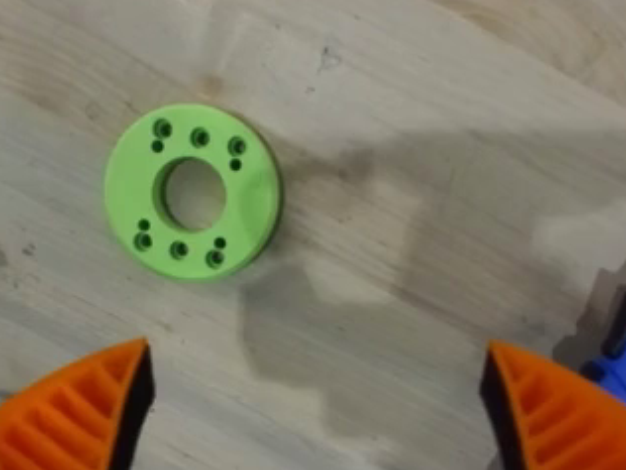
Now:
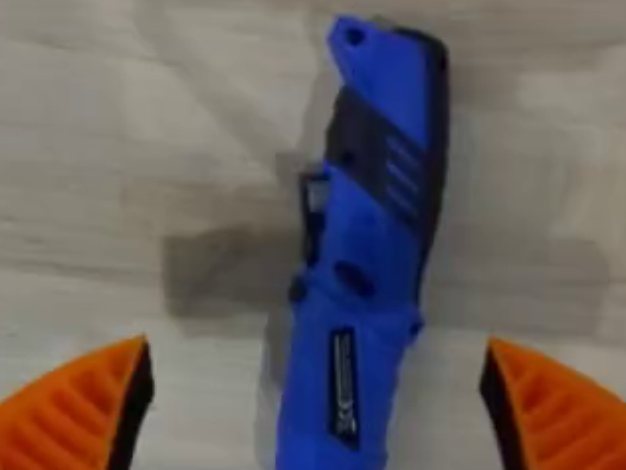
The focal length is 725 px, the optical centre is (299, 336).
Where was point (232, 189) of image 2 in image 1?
[557, 282]
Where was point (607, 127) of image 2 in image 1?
out of view
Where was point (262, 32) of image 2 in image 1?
out of view
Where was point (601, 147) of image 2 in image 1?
out of view
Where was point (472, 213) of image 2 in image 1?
out of view
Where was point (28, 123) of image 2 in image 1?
[433, 183]
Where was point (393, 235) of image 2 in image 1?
out of view
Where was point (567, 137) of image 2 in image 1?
out of view
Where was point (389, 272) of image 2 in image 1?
out of view
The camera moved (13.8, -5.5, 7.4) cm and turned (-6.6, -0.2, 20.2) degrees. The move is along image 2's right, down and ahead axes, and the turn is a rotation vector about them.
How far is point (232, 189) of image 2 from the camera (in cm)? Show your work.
In image 1: (557, 282)
Lens distortion: small
Corrected for the turn = (557, 282) rotated by (6.6, 0.2, -20.2) degrees = (515, 110)
Disparity in x = 515 − 232 = 283 px
Pixels from centre = 515 − 299 = 216 px
Depth = (focal length × move right − pixels from centre × move ahead) / disparity = (725 × 13.8 − 216 × 7.4) / 283 = (10005 − 1598.4) / 283 = 8406.6 / 283 = 29.7 cm
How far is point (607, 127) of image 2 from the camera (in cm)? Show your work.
In image 1: out of view, so can't triangulate
Depth by eye ≈ 29.0 cm
